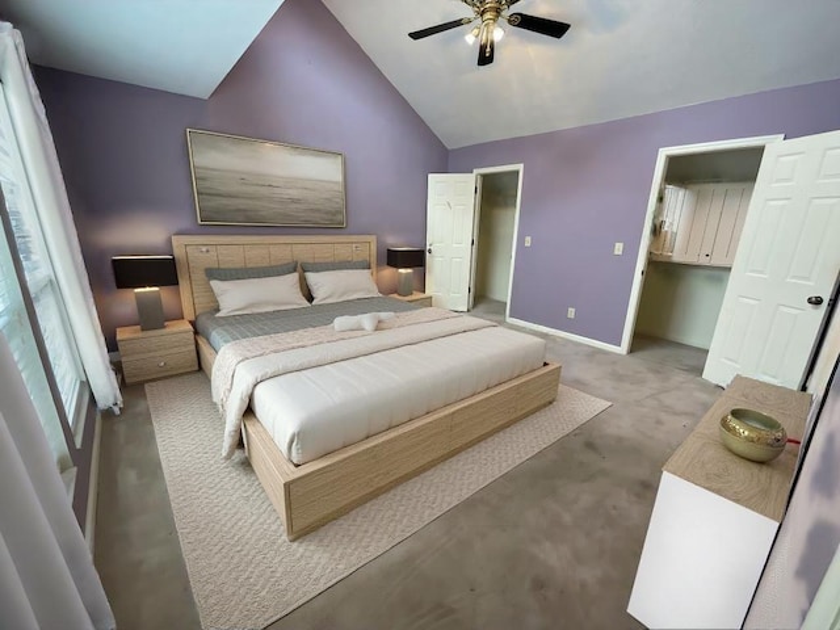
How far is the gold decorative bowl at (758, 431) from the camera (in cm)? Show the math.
Edge pixels: (720, 435), (787, 435)
Real size: about 19.7 cm
Size in pixels = 787 - 720 = 67 px
Focal length: about 340 px
Distance = focal length * real size / size in pixels = 340 * 19.7 / 67 = 100.0 cm
